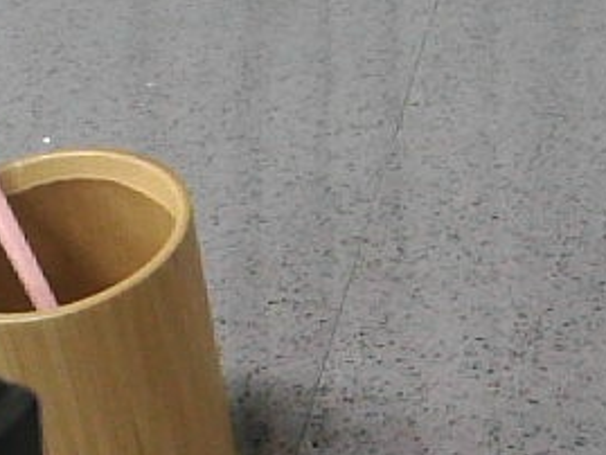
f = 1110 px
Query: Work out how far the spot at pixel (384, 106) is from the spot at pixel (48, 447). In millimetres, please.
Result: The 3D distance between the spot at pixel (384, 106) and the spot at pixel (48, 447) comes to 338 mm.
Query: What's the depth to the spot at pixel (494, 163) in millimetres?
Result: Along the camera's viewing axis, the spot at pixel (494, 163) is 558 mm out.
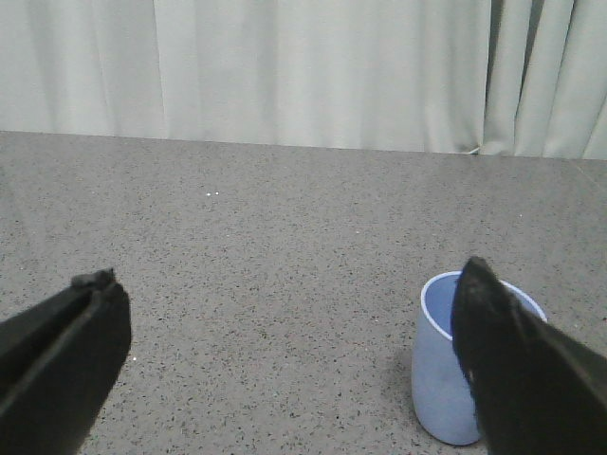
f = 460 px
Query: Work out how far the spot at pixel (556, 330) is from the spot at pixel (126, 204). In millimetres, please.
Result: The 3D distance between the spot at pixel (556, 330) and the spot at pixel (126, 204) comes to 586 mm.
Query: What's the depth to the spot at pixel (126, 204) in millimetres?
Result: Along the camera's viewing axis, the spot at pixel (126, 204) is 597 mm out.
